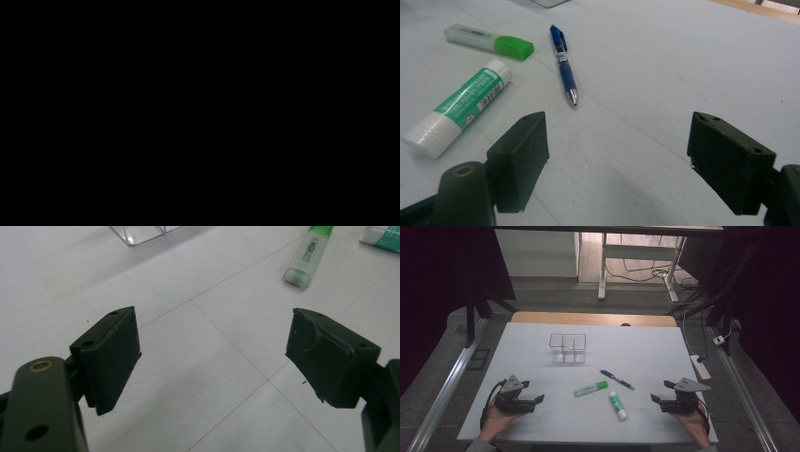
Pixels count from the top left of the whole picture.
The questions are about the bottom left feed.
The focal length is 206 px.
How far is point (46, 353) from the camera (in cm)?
14.7
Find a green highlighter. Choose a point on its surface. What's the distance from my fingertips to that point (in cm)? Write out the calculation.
Where the fingertips would meet: pixel (209, 330), depth ≈ 10.8 cm
Green highlighter: pixel (309, 254), depth ≈ 19.8 cm
Ahead = object depth - fingertip depth = 19.8 - 10.8 = 9.0 cm
Right of the fingertips ≈ 10.2 cm
Down from the fingertips ≈ -7.8 cm
Total distance = √(ahead² + right² + down²) = √(9.0² + 10.2² + (-7.8)²) = 15.7 cm
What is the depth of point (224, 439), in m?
0.12
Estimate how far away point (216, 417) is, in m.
0.13
